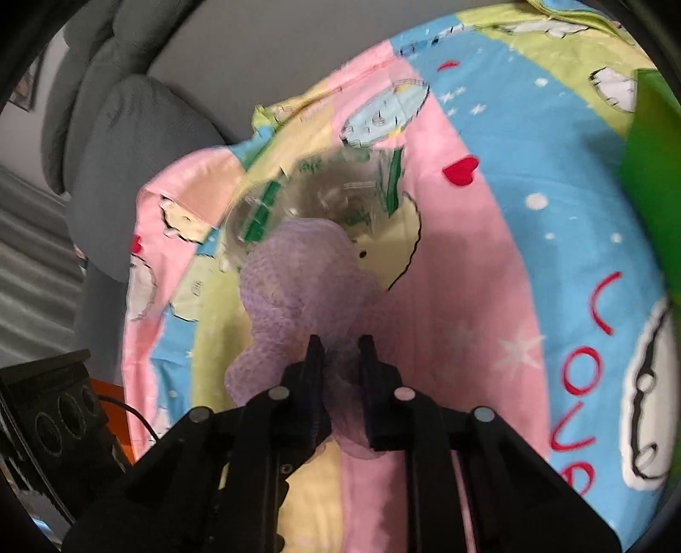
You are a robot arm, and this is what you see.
point x=474, y=157 camera depth = 14.3 centimetres
camera distance difference point x=416, y=217 vs point x=479, y=340 = 4.8 centimetres
point x=457, y=239 distance from viewpoint = 13.3 centimetres
